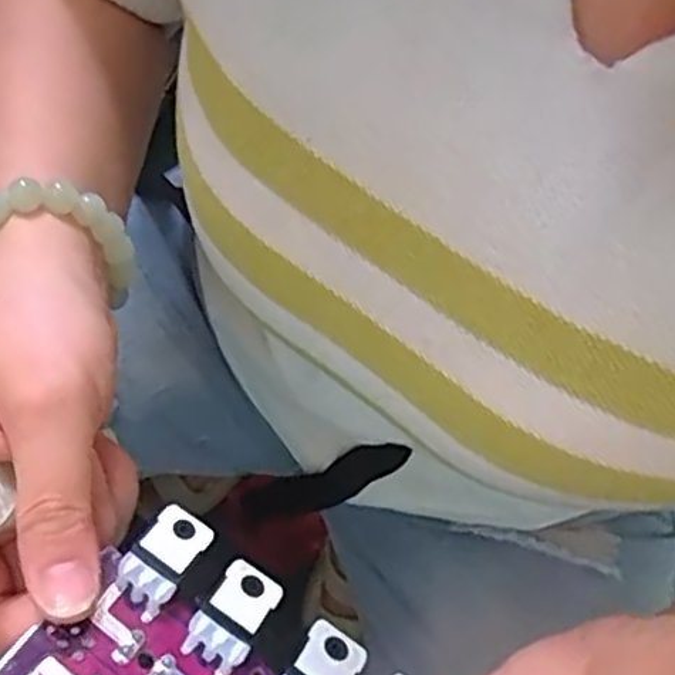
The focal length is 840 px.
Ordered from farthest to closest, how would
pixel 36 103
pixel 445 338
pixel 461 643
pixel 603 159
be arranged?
pixel 461 643 → pixel 36 103 → pixel 445 338 → pixel 603 159

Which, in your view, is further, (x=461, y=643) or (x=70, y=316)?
(x=461, y=643)

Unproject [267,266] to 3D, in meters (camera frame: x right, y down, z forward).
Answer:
(-0.024, -0.024, 0.281)

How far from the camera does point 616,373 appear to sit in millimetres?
245

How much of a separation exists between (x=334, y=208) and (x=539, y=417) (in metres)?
0.09

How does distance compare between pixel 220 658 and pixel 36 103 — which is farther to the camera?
pixel 36 103

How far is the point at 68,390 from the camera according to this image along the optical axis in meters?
0.22

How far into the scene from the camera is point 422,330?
0.866ft

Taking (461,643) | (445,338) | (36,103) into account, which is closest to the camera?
(445,338)

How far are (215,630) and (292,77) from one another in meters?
0.16

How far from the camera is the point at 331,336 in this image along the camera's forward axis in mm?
286

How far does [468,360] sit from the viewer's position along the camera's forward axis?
0.858 feet

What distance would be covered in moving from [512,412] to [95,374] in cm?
12.2

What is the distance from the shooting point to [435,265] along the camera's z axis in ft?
0.83

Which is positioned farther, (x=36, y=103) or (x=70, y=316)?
(x=36, y=103)

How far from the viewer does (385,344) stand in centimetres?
27.4

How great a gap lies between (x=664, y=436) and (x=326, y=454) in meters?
0.24

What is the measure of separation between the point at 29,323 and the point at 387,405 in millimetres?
123

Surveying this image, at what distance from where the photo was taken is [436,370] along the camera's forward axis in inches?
10.56

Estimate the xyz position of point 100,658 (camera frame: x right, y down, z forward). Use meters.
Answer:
(-0.061, 0.082, 0.212)

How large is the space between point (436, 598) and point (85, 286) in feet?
1.27

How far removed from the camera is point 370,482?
0.47 metres

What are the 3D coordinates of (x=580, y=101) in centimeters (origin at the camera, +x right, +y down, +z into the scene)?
(5.7, -5.7, 21.6)
